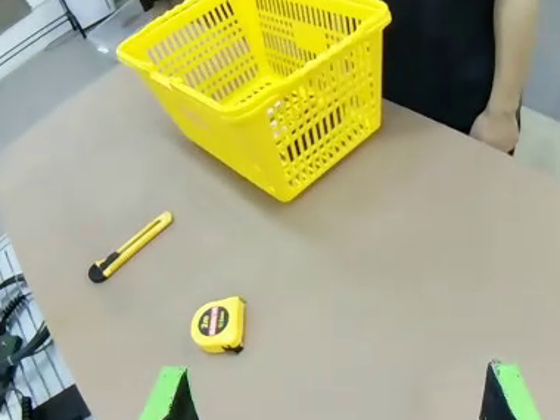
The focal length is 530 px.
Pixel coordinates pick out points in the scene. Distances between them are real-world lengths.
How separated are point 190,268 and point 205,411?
201 mm

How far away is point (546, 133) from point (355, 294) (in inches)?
65.28

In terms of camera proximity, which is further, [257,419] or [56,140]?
[56,140]

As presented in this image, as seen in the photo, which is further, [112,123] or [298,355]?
[112,123]

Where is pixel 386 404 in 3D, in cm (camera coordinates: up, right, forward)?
(-18.7, 10.0, 48.3)

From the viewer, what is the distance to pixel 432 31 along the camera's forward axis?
74.1 centimetres

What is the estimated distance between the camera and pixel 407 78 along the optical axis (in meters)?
0.823

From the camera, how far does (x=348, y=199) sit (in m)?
0.675

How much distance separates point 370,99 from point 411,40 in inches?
6.33

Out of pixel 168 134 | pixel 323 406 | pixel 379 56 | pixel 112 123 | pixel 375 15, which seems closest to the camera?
pixel 323 406

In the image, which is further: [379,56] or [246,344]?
[379,56]

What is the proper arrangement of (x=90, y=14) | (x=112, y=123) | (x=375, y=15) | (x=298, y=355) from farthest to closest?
1. (x=90, y=14)
2. (x=112, y=123)
3. (x=375, y=15)
4. (x=298, y=355)

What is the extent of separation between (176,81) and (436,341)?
41.6 centimetres

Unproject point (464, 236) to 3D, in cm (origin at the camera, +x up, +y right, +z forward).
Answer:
(-3.0, 21.0, 58.4)

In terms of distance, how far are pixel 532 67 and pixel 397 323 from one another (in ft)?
6.801

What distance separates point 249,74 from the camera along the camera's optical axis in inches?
35.65

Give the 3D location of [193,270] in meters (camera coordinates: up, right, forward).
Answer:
(-0.077, -0.111, 0.677)

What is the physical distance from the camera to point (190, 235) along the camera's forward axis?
0.722 metres

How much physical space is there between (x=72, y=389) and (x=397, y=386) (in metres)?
0.530

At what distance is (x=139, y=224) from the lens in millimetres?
770

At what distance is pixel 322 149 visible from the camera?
0.675 meters

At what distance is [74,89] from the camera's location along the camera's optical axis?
125.37 inches

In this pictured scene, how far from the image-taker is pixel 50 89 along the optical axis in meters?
3.323
